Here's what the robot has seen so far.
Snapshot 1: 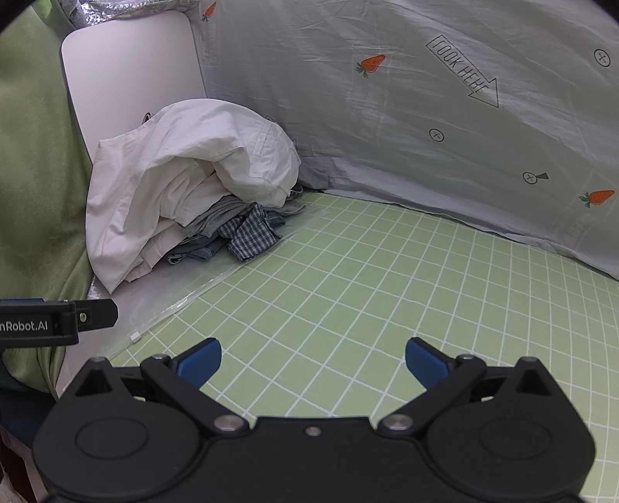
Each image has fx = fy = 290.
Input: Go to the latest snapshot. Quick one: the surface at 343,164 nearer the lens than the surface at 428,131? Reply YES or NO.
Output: NO
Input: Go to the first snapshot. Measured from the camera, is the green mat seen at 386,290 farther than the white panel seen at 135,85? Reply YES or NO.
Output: NO
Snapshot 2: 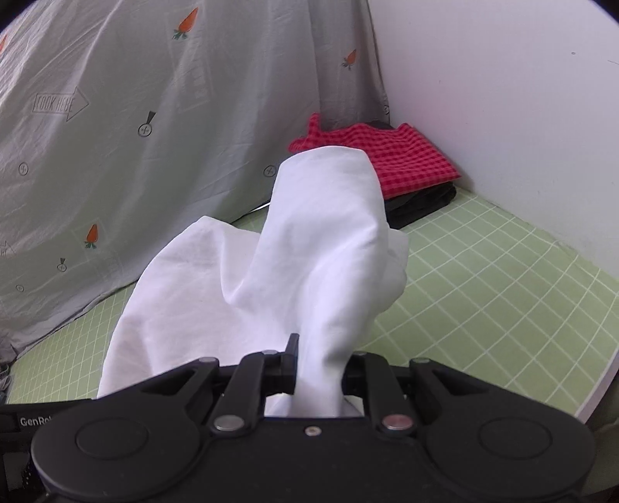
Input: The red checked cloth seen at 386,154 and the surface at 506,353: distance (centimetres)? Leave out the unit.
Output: 38.7
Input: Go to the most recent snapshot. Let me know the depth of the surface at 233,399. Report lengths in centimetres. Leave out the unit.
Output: 6.5
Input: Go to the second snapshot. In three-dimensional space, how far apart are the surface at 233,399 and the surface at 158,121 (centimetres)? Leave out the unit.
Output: 55.4
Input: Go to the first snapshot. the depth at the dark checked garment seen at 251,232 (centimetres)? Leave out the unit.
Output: 48.6
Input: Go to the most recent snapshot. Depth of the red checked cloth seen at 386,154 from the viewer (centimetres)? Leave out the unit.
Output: 48.6
